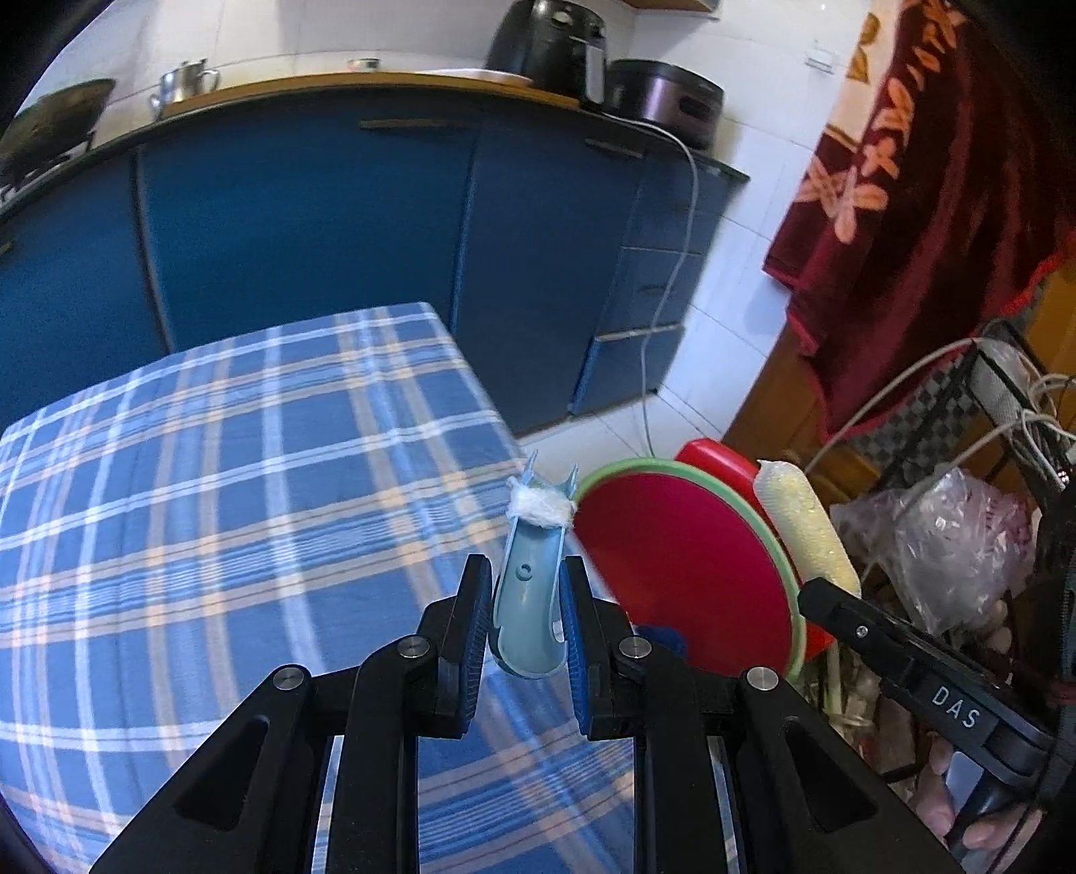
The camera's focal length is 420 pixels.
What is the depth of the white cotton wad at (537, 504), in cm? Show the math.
True size ≈ 2.1 cm
Opposite edges: (510, 497), (573, 514)
Apparent size = √((573 - 510)² + (514 - 497)²) = 65 px
Distance from the camera = focal length · true size / apparent size = 420 · 2.1 / 65 = 13.6 cm
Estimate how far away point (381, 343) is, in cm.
32.7
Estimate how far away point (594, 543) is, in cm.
40.9
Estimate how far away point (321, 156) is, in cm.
36.4
